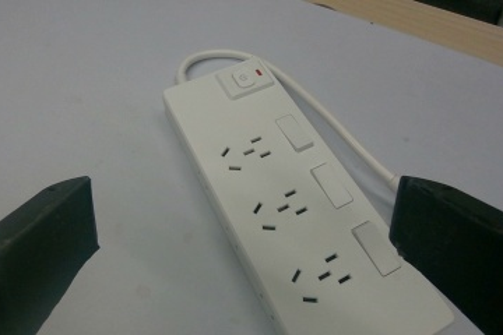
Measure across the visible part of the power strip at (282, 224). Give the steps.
Real size ≈ 8.8 cm
Opposite edges: (239, 257), (349, 175)
Size in pixels = √((349 − 239)² + (257 − 175)²) = 137 px
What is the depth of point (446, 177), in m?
0.220
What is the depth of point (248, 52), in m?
0.278
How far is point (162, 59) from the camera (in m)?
0.276
